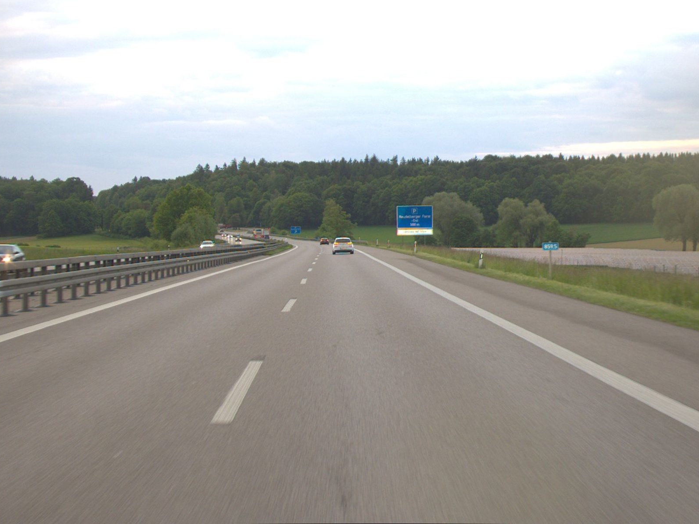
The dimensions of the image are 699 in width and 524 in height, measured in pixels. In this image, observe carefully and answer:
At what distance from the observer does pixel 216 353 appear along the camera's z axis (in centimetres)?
2009

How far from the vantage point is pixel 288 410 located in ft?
44.4

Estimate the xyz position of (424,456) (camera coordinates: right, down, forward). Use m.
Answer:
(0.54, 1.38, 10.70)

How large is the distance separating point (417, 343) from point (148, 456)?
11.5 metres

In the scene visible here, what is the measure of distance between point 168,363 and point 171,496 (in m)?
9.43

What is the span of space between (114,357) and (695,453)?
9853mm

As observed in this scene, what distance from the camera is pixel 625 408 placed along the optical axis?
1362 centimetres

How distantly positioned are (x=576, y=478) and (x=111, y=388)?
7.07 m

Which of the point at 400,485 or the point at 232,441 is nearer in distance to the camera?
the point at 400,485

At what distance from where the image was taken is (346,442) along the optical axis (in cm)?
1148

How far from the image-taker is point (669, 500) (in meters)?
8.82

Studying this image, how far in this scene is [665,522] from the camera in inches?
320

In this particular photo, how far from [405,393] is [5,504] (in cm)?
681

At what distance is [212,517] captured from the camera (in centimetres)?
843

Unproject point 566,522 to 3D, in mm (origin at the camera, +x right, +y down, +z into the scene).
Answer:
(1182, 1410, 8150)

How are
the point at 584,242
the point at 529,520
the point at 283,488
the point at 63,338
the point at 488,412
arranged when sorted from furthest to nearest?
the point at 584,242, the point at 63,338, the point at 488,412, the point at 283,488, the point at 529,520

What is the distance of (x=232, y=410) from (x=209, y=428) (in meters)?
1.26

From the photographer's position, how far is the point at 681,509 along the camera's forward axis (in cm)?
863

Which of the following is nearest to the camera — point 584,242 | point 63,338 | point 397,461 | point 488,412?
point 397,461

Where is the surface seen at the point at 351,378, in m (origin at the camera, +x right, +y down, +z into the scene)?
(0.03, 1.29, 16.60)

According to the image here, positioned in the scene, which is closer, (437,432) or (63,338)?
(437,432)

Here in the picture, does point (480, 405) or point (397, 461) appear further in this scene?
point (480, 405)

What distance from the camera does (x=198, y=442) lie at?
37.4 feet
